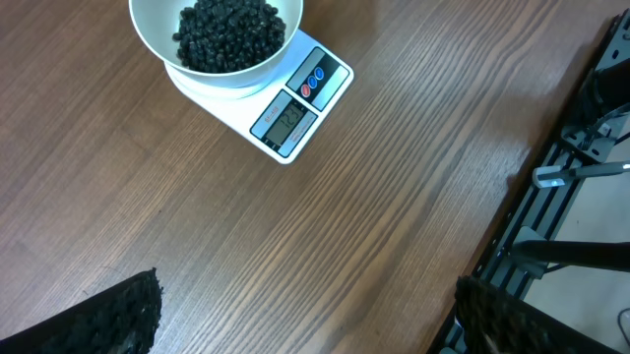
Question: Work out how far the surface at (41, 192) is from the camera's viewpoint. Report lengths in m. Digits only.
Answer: 0.361

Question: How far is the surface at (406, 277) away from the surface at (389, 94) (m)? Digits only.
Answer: 0.234

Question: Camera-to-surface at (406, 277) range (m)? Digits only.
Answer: 0.385

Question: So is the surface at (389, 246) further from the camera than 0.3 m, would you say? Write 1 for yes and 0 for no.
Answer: 1

